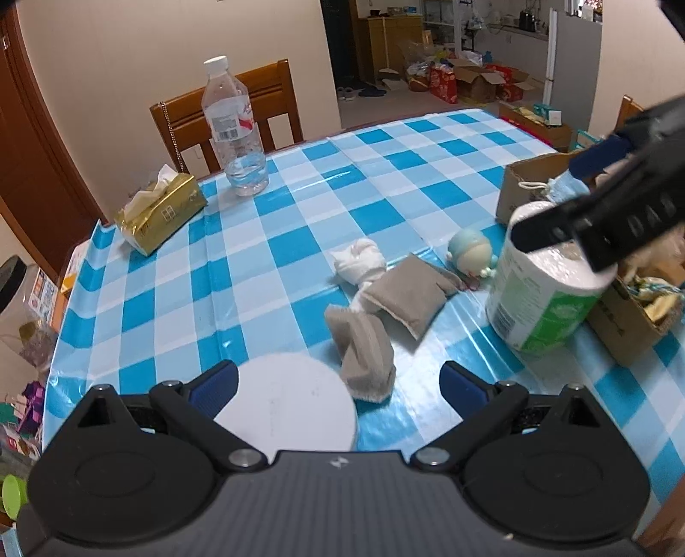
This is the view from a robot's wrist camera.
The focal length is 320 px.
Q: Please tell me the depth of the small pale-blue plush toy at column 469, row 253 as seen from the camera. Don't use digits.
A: two hundred eighty-four millimetres
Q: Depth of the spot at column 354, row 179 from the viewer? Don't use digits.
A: four hundred forty-seven millimetres
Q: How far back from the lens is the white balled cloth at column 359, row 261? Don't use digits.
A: two hundred ninety-eight millimetres
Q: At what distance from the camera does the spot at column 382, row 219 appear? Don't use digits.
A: three hundred eighty-one millimetres
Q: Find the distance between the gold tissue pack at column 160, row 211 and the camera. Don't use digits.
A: three hundred ninety-five millimetres
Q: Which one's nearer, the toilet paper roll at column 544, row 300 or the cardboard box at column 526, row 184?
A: the toilet paper roll
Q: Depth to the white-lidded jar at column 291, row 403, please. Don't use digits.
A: one hundred eighty-one millimetres
